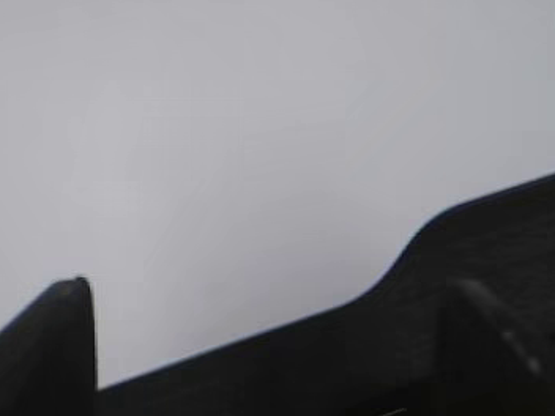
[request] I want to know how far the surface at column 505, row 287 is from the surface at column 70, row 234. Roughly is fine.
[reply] 837 mm
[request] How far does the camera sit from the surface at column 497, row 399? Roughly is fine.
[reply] 96 mm
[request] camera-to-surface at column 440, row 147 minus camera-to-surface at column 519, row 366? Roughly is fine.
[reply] 250 mm
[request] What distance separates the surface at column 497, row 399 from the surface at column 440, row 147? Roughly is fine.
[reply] 257 mm
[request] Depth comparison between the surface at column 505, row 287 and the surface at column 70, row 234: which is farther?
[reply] the surface at column 505, row 287
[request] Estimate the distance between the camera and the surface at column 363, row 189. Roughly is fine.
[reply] 338 mm
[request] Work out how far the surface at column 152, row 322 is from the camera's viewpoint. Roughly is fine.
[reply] 320 mm
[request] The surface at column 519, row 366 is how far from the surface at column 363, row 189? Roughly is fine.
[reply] 246 mm
